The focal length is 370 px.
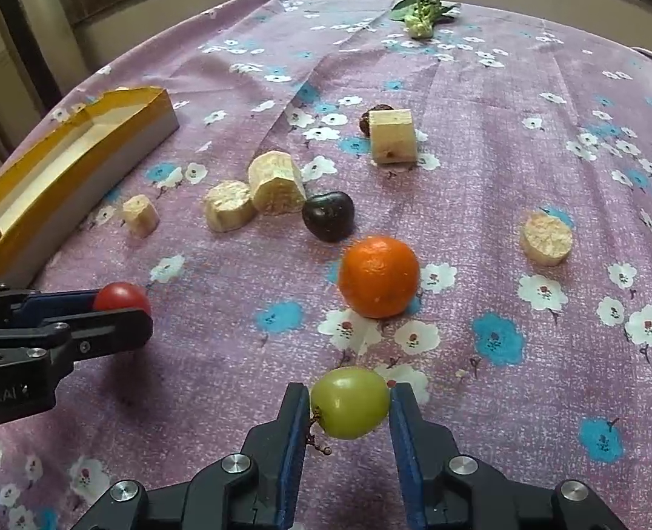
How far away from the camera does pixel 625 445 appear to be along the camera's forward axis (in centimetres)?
10.8

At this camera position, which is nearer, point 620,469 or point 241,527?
point 241,527

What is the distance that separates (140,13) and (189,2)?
0.311m

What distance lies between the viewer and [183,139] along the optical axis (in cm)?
30.5

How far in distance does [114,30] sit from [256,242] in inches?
80.51

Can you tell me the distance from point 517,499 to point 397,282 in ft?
0.329

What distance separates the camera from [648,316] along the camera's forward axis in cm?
14.0

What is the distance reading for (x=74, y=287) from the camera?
20.4 cm

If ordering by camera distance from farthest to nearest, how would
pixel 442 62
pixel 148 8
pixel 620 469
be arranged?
pixel 148 8 → pixel 442 62 → pixel 620 469

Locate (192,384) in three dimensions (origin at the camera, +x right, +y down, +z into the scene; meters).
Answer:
(-0.063, 0.054, 0.159)

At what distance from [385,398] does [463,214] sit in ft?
0.410

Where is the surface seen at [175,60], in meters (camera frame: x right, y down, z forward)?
(-0.242, -0.331, 0.498)

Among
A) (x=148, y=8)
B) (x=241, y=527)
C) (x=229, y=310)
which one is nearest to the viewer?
(x=241, y=527)

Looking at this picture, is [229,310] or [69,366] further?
[229,310]

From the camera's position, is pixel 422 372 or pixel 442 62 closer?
pixel 422 372

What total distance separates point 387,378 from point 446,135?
18.7 cm

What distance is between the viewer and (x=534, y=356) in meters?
0.144

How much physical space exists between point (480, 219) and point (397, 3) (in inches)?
20.01

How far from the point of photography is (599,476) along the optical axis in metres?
0.103

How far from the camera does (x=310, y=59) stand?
0.386 metres

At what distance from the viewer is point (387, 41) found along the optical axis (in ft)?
1.318

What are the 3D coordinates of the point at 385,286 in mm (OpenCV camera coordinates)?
(24, 9, 150)

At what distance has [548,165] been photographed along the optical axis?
0.733 ft
